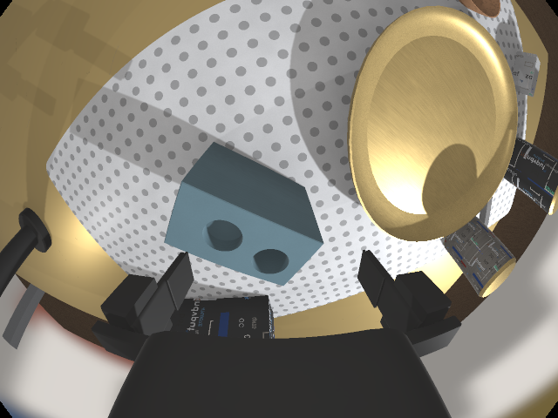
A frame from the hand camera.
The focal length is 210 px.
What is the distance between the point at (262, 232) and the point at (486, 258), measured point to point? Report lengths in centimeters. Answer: 27.8 cm.
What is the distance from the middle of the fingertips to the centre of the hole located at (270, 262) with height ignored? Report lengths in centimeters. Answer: 2.1 cm.
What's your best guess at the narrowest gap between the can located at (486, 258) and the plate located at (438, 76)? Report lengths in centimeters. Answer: 2.0 cm.
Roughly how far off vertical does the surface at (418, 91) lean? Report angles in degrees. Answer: 90 deg.
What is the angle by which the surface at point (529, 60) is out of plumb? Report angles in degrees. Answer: 0 deg.
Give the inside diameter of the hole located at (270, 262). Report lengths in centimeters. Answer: 2.5 cm.
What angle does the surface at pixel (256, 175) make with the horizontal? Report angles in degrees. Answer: 90 deg.
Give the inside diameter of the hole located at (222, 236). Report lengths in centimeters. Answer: 2.5 cm.
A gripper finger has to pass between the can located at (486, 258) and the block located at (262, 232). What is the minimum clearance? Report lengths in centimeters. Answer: 23.7 cm.
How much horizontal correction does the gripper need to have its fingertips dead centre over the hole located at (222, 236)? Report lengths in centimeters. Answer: 3.1 cm.
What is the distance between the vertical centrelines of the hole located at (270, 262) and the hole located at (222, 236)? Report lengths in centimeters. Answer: 3.6 cm.
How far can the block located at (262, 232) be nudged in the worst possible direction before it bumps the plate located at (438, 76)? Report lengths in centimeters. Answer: 3.9 cm.
